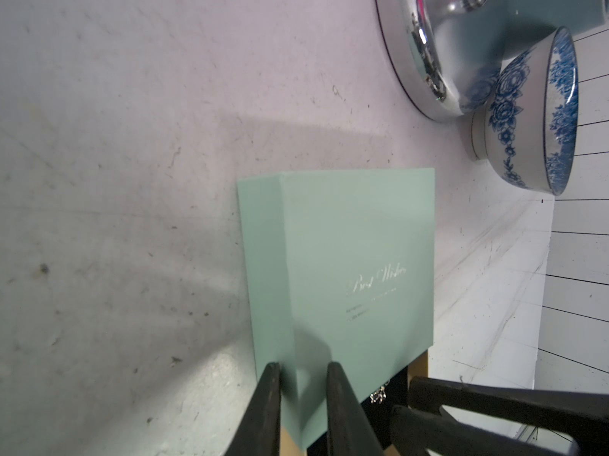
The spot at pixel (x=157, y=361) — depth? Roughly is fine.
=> Around 88 millimeters
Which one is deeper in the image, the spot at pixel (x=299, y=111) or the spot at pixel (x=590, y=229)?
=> The spot at pixel (x=590, y=229)
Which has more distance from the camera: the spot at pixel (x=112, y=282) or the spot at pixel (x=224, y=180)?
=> The spot at pixel (x=224, y=180)
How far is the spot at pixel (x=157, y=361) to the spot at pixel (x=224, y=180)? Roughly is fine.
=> Around 66 millimeters
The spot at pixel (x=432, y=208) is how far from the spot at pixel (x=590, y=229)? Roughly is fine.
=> Around 608 millimeters
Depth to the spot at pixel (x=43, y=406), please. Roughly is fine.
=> Around 69 millimeters
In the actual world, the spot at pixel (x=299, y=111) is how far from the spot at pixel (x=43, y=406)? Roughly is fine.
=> Around 133 millimeters
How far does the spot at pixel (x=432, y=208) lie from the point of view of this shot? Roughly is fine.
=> Around 132 millimeters
